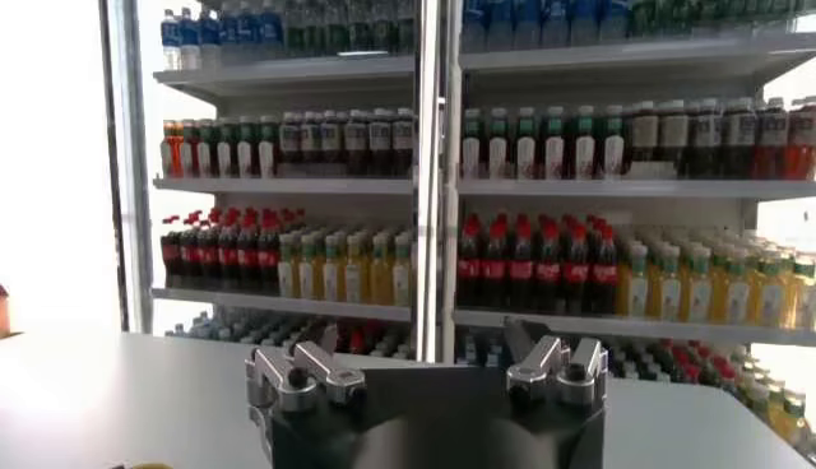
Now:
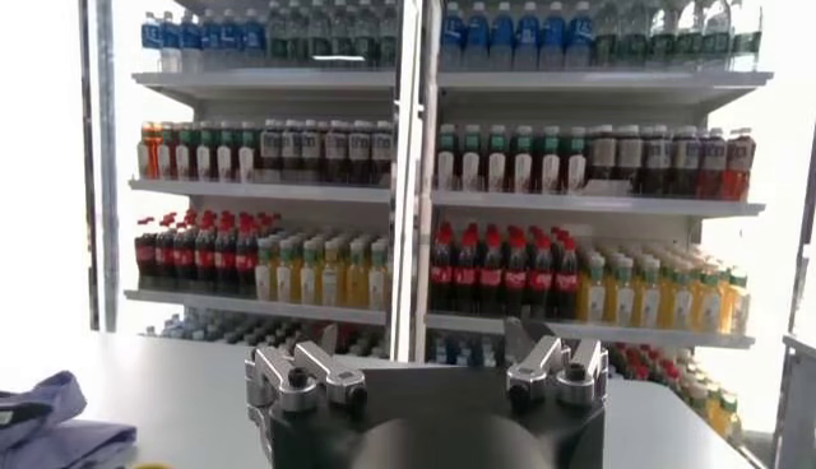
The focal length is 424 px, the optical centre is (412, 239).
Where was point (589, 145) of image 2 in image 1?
[628, 125]
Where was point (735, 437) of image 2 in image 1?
[803, 444]
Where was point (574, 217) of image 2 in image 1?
[612, 203]
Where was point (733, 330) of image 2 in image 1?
[799, 325]
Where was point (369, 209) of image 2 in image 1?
[393, 201]
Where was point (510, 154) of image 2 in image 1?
[540, 138]
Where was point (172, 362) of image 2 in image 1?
[189, 362]
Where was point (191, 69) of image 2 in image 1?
[210, 65]
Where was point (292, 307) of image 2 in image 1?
[317, 304]
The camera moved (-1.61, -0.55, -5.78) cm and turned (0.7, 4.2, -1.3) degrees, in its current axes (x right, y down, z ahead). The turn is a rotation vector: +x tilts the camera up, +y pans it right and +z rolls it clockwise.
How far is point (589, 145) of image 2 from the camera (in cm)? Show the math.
Same point in image 1: (628, 125)
Lens distortion: small
With the camera's turn undone = (628, 125) rotated by (-0.7, -4.2, 1.3) degrees = (592, 139)
Parallax in y = 139 - 145 = -6 px, too small to triangulate
Depth ~ 118.2 cm
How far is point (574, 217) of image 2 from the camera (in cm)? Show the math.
Same point in image 1: (612, 203)
Lens distortion: small
With the camera's turn undone = (612, 203) rotated by (-0.7, -4.2, 1.3) degrees = (576, 213)
Parallax in y = 213 - 217 = -4 px, too small to triangulate
Depth ~ 147.6 cm
